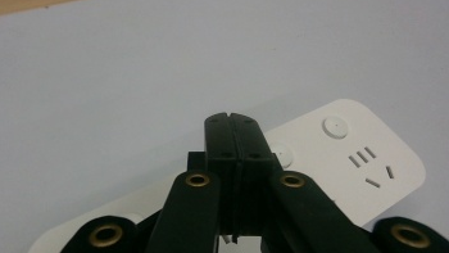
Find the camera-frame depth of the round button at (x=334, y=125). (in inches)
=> It's 6.4 inches away.
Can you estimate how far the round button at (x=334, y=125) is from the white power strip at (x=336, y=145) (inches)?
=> They're about 0.5 inches apart.
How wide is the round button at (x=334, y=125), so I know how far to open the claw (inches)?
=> roughly 0.6 inches
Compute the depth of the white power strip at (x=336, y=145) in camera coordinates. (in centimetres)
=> Estimated at 15.6 centimetres.
